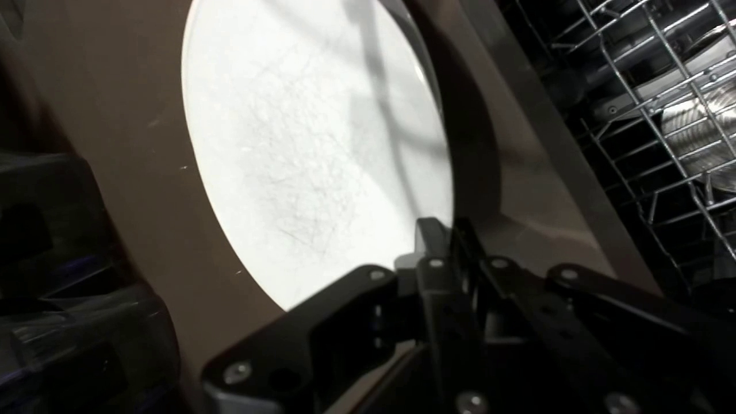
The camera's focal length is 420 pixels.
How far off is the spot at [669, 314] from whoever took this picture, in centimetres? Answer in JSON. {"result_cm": 10.3}
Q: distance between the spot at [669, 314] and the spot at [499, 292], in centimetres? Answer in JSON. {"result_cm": 3.9}
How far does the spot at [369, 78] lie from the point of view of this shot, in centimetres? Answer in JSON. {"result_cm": 20.0}
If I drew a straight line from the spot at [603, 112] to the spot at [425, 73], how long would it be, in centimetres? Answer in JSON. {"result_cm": 35.0}
